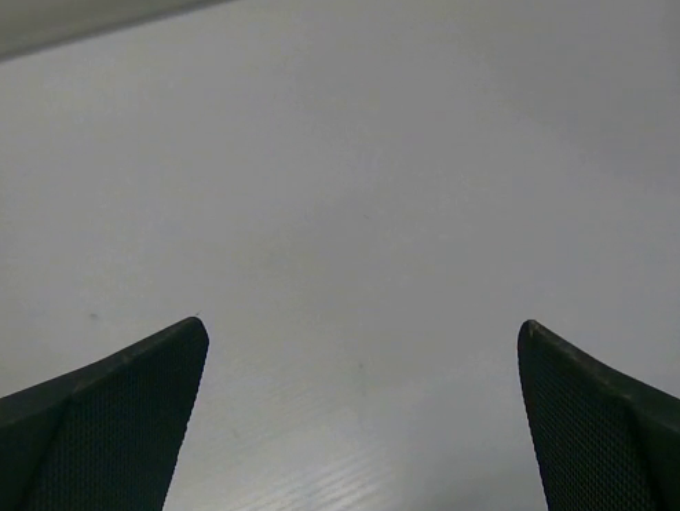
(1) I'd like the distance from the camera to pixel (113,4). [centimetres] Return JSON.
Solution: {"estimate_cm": 53.9}
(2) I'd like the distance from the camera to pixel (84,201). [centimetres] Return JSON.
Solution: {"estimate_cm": 44.7}
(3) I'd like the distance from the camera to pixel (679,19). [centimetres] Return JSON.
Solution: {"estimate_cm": 52.1}
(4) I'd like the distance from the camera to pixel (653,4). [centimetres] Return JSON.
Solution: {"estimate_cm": 53.2}
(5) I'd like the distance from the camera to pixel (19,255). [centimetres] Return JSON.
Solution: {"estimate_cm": 42.7}
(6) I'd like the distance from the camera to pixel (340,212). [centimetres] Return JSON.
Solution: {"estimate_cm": 43.1}
